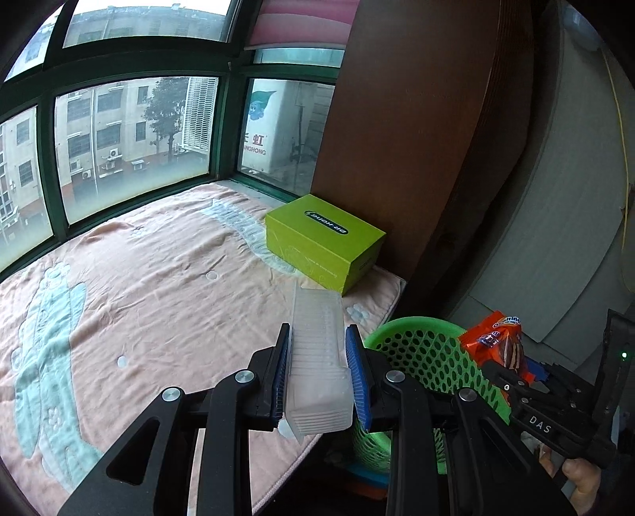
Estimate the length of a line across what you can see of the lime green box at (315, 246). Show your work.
Real size: about 15.8 cm
Edges: (302, 272), (337, 207)
Size in the image = sqrt((337 - 302)^2 + (272 - 207)^2) = 74 px
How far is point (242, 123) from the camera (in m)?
0.748
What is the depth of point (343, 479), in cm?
35.7
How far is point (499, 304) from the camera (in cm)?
61.9
